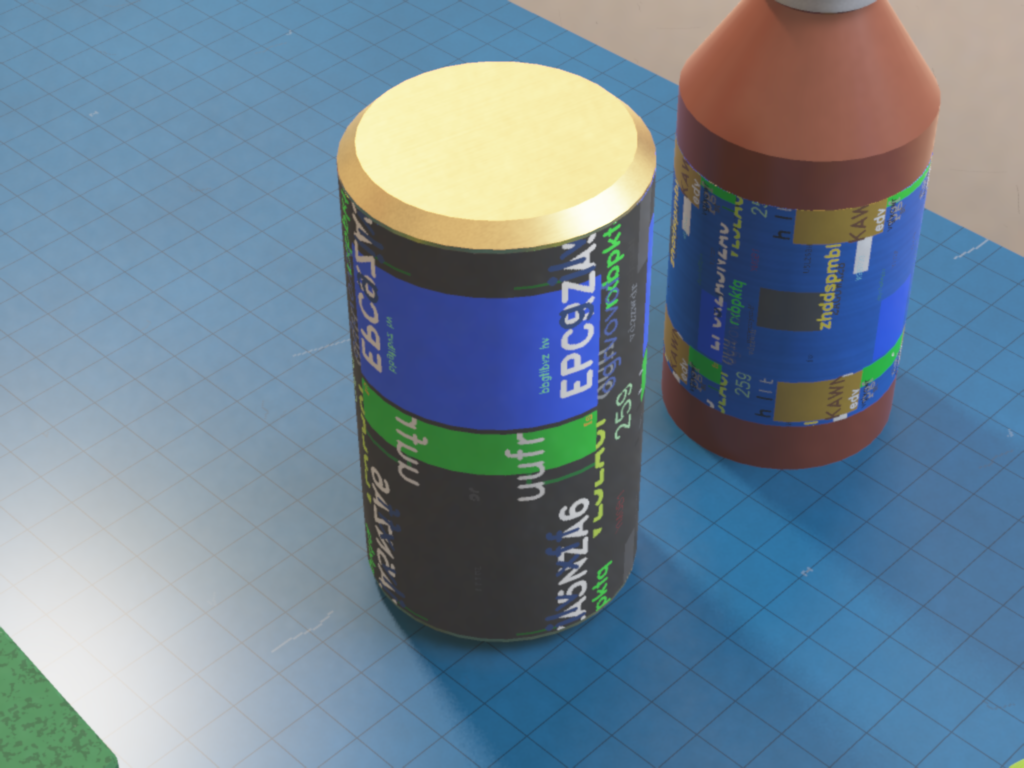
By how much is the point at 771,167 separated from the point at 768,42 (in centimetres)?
2.8

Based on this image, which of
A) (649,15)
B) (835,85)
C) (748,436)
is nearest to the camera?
(835,85)

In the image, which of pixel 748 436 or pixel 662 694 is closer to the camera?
pixel 662 694

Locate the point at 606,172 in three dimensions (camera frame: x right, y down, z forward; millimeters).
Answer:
(19, -42, 395)

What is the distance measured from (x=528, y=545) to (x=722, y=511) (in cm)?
7.6

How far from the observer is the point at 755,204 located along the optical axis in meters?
0.46

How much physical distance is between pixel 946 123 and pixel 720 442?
0.30 meters

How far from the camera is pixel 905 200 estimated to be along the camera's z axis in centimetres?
46.1

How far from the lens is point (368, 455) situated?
443 mm

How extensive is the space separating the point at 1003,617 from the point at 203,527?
19.6 centimetres

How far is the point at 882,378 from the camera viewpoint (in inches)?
19.66

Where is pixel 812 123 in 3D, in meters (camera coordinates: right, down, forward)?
(0.068, -0.059, 0.442)

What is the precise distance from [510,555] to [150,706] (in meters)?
0.09

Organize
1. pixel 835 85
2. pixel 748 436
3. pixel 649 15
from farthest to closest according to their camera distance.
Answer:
1. pixel 649 15
2. pixel 748 436
3. pixel 835 85

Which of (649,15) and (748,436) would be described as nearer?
(748,436)

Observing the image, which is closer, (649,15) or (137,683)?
(137,683)

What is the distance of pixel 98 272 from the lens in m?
0.57

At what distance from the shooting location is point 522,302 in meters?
0.39

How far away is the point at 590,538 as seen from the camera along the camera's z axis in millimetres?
445

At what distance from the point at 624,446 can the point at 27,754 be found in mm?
143

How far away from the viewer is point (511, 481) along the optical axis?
0.42 m

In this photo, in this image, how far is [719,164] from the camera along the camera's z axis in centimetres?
45.6

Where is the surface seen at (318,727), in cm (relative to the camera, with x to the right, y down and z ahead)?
(-4.4, 7.7, 44.4)
